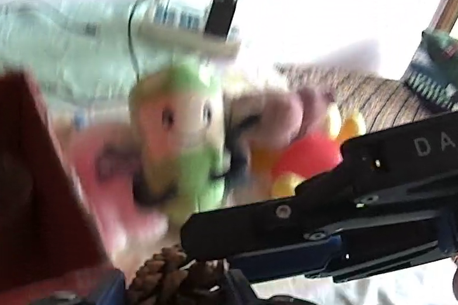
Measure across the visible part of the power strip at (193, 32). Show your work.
Physical span ~ 16.3 cm
Opposite edges: (143, 15), (240, 48)
Span in pixels = sqrt((240 - 143)**2 + (48 - 15)**2) = 102 px
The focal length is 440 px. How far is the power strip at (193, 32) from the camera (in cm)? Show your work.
Depth = focal length * physical span / span in pixels = 440 * 16.3 / 102 = 70.3 cm
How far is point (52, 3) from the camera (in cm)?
69.9
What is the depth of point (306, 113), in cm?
39.3
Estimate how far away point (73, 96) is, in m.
0.514
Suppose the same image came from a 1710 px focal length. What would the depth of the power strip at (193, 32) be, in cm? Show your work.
Depth = focal length * physical span / span in pixels = 1710 * 16.3 / 102 = 273.3 cm
